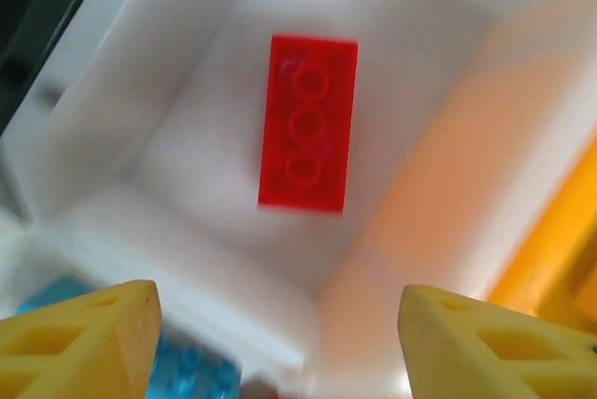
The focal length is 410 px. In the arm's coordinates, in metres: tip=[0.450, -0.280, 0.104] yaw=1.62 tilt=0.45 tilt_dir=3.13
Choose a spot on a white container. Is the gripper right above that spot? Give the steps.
White container: pixel (100, 79)
Spot straight below the gripper: (274, 233)
Error right in the picture ≈ -0.047 m
Error up in the picture ≈ 0.053 m
Picture right, in the arm's axes = (cos(yaw), sin(yaw)) = (cos(1.62), sin(1.62)) = (-0.049, 0.999)
Picture up, in the arm's axes = (-sin(yaw), cos(yaw)) = (-0.999, -0.049)
Move = error right × picture right + error up × picture up = -0.047 × (-0.049, 0.999) + 0.053 × (-0.999, -0.049) = (-0.051, -0.050) m
Target = tip + move = (0.450, -0.280) + (-0.051, -0.050) = (0.399, -0.330) m
Length of the move = √((-0.051)² + (-0.050)²) = 0.071 m
Lined up (within 0.02 m)? 0.071 ≥ 0.02, so no
